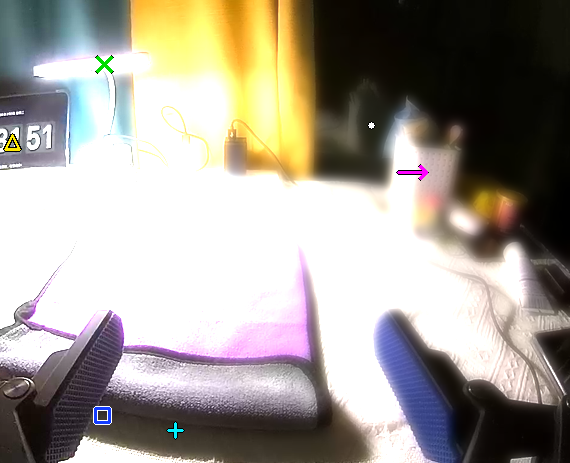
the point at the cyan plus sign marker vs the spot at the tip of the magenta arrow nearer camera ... The point at the cyan plus sign marker
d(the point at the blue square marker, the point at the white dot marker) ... 64.0 cm
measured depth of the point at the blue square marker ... 22.8 cm
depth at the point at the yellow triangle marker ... 53.3 cm
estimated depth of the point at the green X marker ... 44.0 cm
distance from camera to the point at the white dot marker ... 68.2 cm
